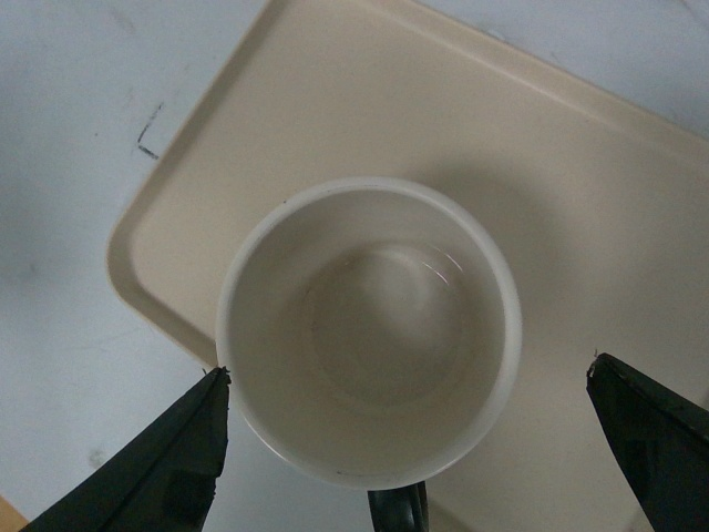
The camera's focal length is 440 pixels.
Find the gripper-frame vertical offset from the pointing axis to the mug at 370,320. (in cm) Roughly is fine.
down by 6

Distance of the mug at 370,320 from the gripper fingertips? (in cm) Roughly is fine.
11

